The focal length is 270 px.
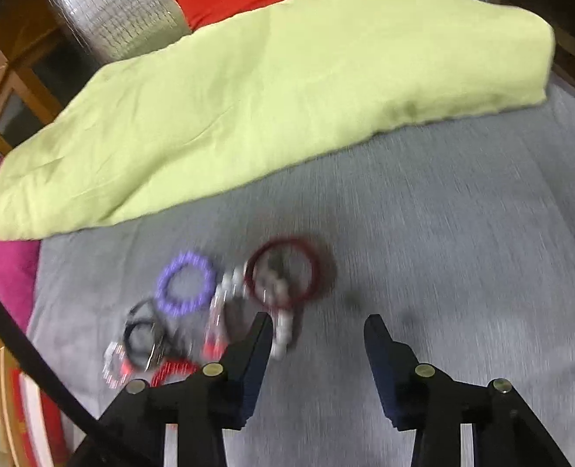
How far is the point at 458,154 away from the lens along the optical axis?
17.6 cm

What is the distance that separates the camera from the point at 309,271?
0.17 m

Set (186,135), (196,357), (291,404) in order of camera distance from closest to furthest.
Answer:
(291,404) → (196,357) → (186,135)

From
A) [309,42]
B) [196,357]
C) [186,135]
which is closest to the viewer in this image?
[196,357]

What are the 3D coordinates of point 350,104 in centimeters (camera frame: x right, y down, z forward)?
(4.6, -10.1, 18.7)

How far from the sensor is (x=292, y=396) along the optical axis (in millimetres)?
136

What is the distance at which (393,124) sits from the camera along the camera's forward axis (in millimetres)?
196

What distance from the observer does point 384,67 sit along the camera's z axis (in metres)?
0.17

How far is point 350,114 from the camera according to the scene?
190 mm

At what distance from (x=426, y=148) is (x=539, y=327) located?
6.27 inches

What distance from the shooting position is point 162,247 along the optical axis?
237 mm

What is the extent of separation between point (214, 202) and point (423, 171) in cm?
18.0

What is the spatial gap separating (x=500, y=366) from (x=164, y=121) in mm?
325

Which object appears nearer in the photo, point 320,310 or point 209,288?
point 320,310

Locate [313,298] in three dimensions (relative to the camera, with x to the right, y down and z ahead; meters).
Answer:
(0.016, 0.040, 0.162)

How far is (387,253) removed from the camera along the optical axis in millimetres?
159

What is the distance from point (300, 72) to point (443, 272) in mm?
191

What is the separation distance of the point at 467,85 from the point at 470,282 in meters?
0.15

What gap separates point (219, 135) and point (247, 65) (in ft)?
0.25

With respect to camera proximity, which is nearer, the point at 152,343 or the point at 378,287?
the point at 378,287

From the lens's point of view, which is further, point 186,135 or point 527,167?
point 186,135

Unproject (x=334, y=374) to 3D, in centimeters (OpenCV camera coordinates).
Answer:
(2.5, 8.0, 13.5)

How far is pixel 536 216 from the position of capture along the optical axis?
13.0cm
